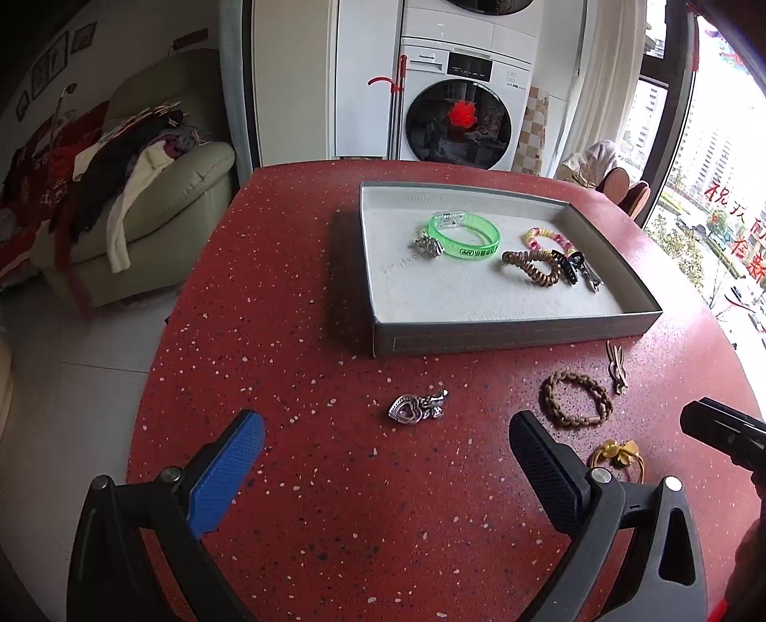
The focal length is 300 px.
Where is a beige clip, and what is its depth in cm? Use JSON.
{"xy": [616, 366], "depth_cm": 19.9}
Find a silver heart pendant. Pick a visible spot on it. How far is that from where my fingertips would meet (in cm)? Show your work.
Where the fingertips would meet: at (385, 404), depth ≈ 13.1 cm
Silver heart pendant: at (414, 409), depth ≈ 17.0 cm
Forward = object depth − fingertip depth = 17.0 − 13.1 = 3.9 cm
Right of the fingertips ≈ 1.7 cm
Down from the fingertips ≈ 1.4 cm
Straight-line distance = √(forward² + right² + down²) = √(3.9² + 1.7² + 1.4²) = 4.5 cm
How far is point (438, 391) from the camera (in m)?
0.183
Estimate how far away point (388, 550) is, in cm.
12.0
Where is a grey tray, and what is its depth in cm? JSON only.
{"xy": [517, 330], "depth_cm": 18.6}
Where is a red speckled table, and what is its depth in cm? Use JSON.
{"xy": [335, 503], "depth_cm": 13.6}
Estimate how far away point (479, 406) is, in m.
0.177
